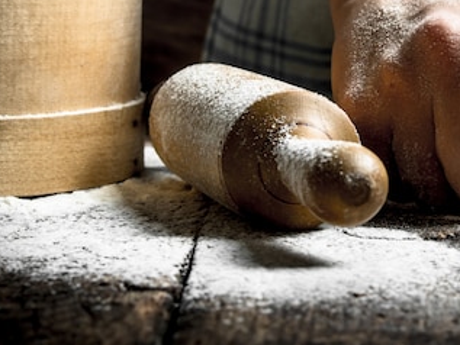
1. I'm curious how wide the rolling pin @ (x=266, y=147) is.
In reality, the rolling pin @ (x=266, y=147) is 4.8 cm wide.
2. How far from the camera would you say the rolling pin @ (x=266, y=147) is?
The range from the camera to the rolling pin @ (x=266, y=147) is 51.9 cm.
